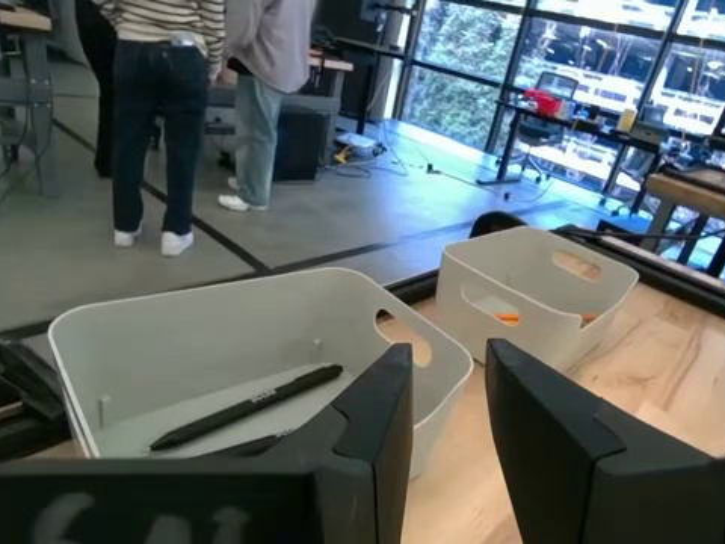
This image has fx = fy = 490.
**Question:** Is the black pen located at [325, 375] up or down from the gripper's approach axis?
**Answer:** Go down.

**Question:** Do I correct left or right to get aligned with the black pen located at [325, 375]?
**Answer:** Easy: left.

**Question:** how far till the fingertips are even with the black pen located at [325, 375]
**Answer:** 8.5 inches from the fingertips.

